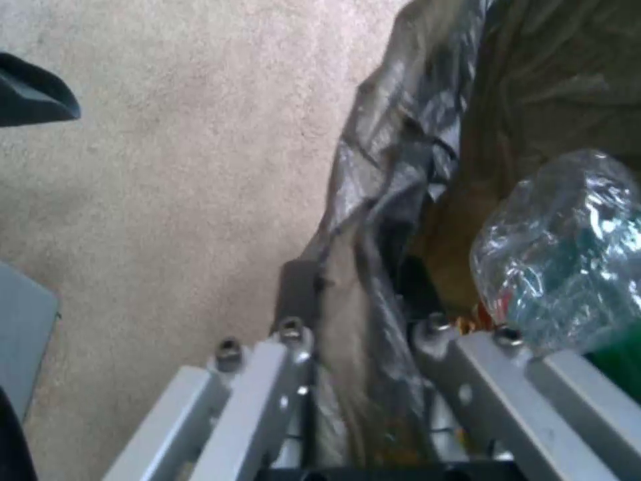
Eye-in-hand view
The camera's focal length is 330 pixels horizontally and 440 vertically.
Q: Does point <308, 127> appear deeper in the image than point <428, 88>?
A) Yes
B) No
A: A
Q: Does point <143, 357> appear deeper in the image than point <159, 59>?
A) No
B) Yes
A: A
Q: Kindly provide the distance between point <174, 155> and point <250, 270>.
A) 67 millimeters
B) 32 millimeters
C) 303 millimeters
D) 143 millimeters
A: D
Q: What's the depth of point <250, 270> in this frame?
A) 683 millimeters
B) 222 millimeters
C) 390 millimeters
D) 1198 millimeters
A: C
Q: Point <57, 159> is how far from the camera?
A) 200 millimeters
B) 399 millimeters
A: B
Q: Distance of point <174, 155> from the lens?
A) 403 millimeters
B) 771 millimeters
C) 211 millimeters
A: A
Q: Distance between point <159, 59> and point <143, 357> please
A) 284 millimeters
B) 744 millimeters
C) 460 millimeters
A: A
